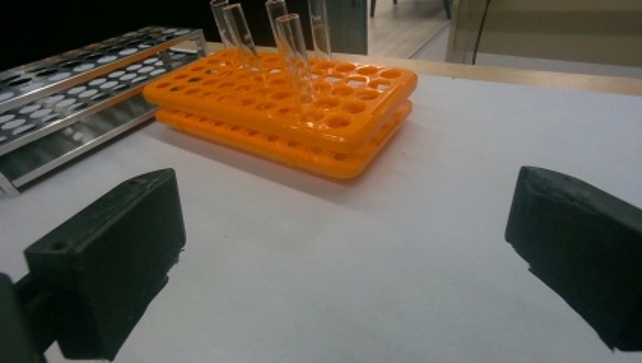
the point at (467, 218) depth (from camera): 21.5 cm
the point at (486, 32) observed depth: 134.3 cm
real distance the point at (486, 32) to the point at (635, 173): 134.9 cm
